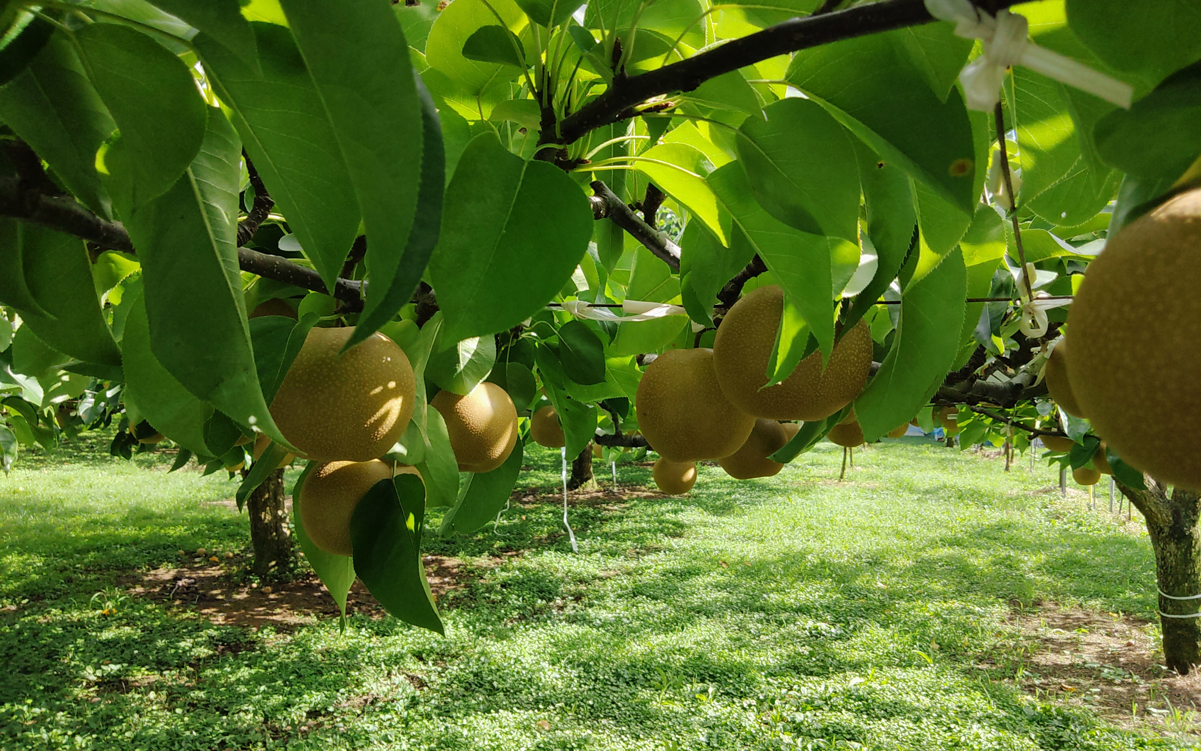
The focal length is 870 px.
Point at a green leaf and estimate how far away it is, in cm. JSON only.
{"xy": [202, 282], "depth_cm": 36.1}
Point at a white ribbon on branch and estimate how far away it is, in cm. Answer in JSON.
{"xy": [626, 308], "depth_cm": 71.8}
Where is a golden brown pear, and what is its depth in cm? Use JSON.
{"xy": [807, 377], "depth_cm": 54.0}
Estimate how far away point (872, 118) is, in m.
0.361
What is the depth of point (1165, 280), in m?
0.253
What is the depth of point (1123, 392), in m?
0.259
